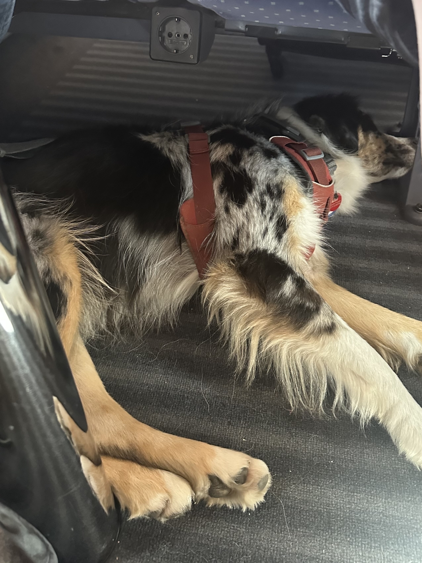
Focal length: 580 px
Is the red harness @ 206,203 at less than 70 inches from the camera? Yes
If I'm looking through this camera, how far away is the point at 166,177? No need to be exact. 37 inches
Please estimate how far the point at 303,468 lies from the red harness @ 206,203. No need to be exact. 17 inches
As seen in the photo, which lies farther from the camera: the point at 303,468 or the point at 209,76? The point at 209,76
